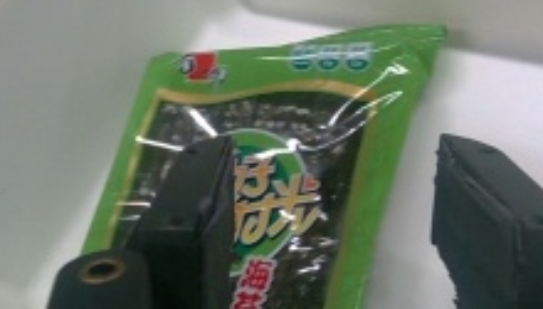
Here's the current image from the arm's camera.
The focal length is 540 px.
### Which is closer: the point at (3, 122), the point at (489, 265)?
the point at (489, 265)

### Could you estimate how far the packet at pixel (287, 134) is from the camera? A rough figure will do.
174 mm

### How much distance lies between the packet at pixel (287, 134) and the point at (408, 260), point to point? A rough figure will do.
54 mm

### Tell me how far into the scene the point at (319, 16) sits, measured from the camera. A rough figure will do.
219 mm

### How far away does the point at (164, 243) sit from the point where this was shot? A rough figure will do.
74 mm

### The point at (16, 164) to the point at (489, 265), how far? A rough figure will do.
170 mm

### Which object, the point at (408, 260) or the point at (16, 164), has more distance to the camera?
the point at (16, 164)

